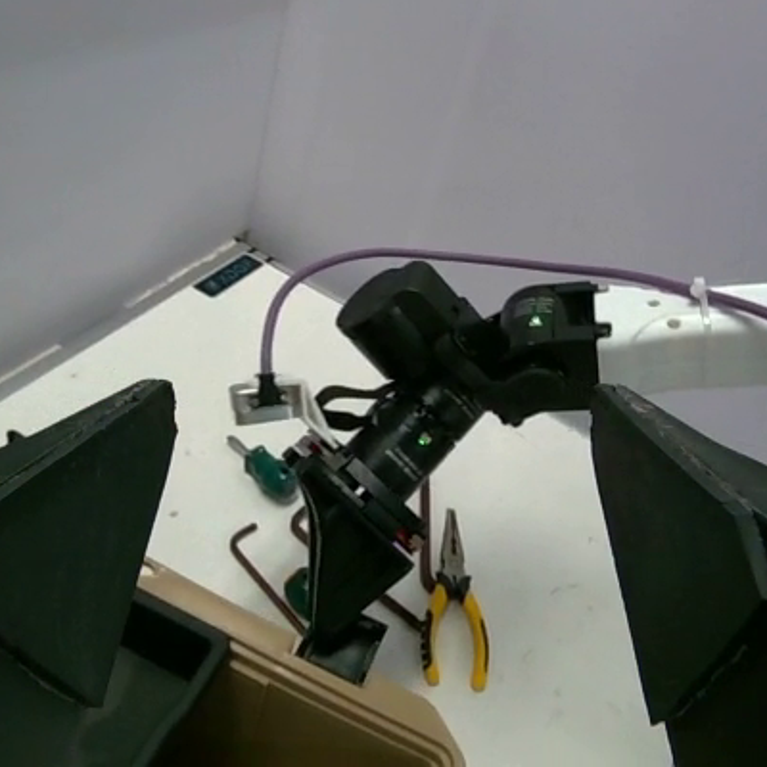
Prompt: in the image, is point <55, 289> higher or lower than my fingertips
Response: Higher

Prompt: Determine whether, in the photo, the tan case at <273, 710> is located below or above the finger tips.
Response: Below

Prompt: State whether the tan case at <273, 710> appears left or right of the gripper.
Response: Left

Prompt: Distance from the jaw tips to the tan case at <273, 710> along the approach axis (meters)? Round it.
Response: 0.02 meters

